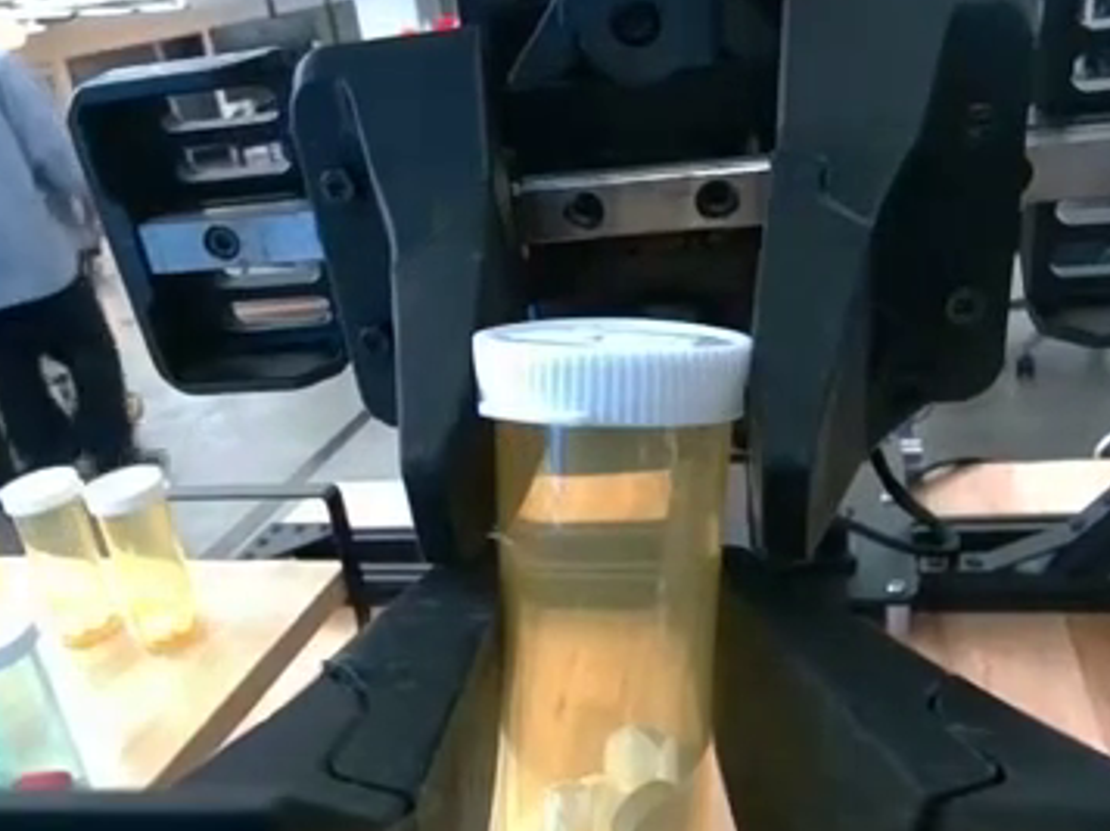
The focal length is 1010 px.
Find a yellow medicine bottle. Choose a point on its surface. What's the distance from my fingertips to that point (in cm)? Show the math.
Where the fingertips would meet: pixel (619, 595), depth ≈ 11.0 cm
Yellow medicine bottle: pixel (45, 493), depth ≈ 35.5 cm
Forward = object depth - fingertip depth = 35.5 - 11.0 = 24.5 cm
Right of the fingertips ≈ -18.0 cm
Down from the fingertips ≈ 0.7 cm
Distance = √(forward² + right² + down²) = √(24.5² + (-18.0)² + 0.7²) = 30.4 cm
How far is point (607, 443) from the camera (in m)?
0.089
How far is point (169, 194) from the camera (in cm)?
17.7
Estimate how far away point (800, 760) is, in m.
0.077
